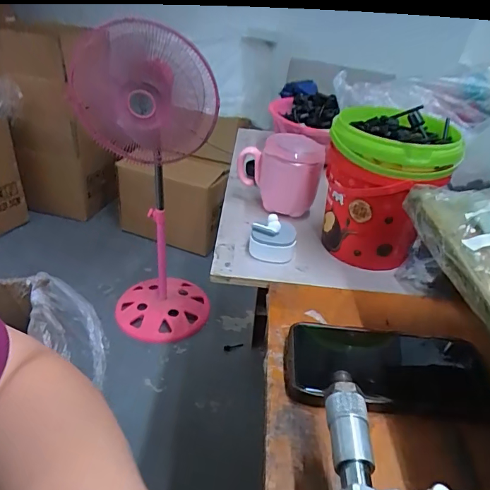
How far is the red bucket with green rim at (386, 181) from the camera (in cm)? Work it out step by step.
Endpoints: (390, 107), (390, 269)
Physical size ≈ 18.7 cm
Size in the image = 269 - 107 = 162 px
Focal length ≈ 430 px
Distance = focal length × physical size / size in the image = 430 × 18.7 / 162 = 49.6 cm
